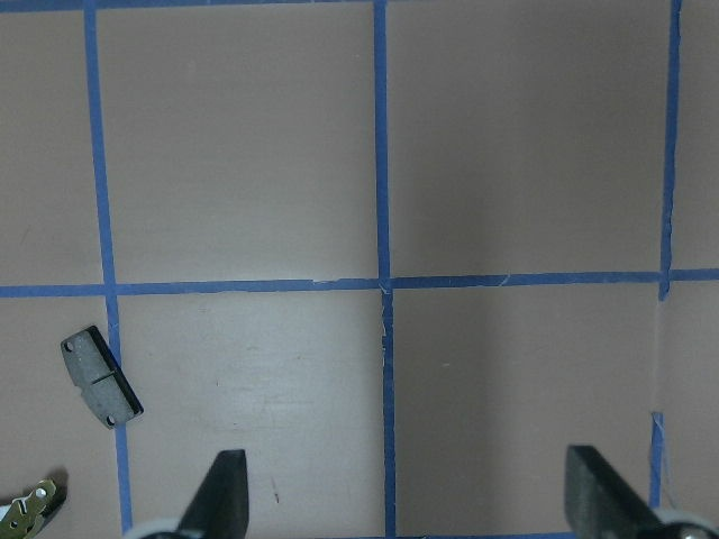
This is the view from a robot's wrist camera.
1. What depth does the camera see point (x=552, y=311) at? I need it in mm.
Approximately 456 mm.
2. Distance of point (x=24, y=73) relative to point (x=671, y=163)? I need it in mm.
About 552 mm apart.
3. How far into the scene is point (x=585, y=30), counting from the camera? I need it in mm.
432 mm or so.
4. Distance of point (x=608, y=18) from the lens? I need it in mm.
Around 430 mm.
